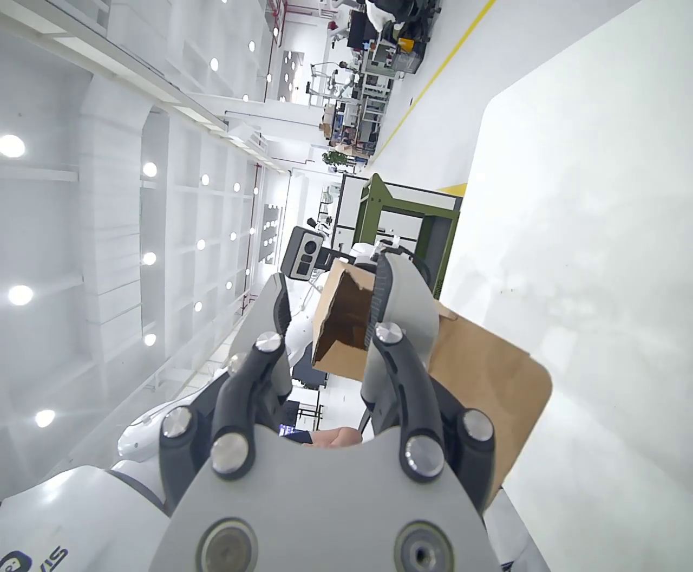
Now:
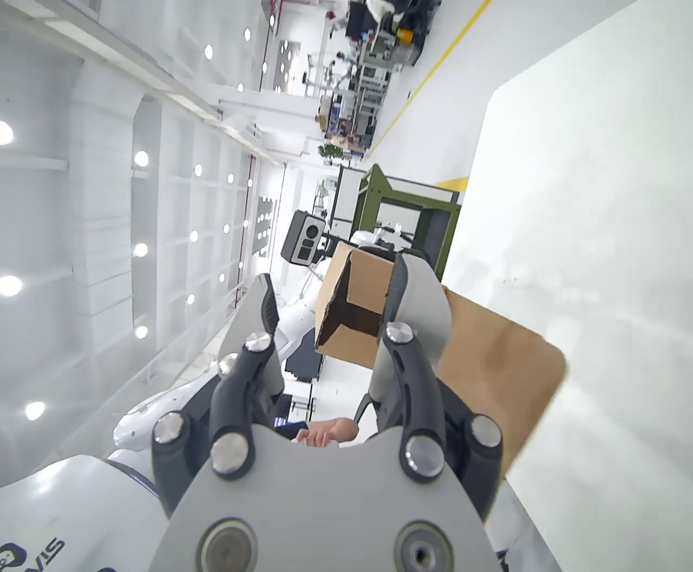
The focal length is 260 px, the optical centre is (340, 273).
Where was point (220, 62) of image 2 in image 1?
[226, 74]
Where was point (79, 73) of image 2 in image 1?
[88, 87]
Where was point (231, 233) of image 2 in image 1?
[238, 241]
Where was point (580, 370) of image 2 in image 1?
[574, 382]
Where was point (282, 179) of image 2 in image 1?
[288, 187]
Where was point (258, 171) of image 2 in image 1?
[264, 180]
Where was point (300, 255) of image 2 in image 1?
[299, 270]
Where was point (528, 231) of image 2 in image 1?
[524, 241]
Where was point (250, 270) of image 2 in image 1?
[257, 277]
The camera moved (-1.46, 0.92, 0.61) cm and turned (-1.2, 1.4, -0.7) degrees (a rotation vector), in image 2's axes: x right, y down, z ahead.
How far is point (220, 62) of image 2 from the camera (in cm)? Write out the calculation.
Same point in image 1: (226, 74)
Lens distortion: too large to triangulate
Estimated depth ≈ 477.4 cm
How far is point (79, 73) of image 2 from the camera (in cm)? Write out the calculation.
Same point in image 1: (88, 87)
Lens distortion: too large to triangulate
Estimated depth ≈ 292.0 cm
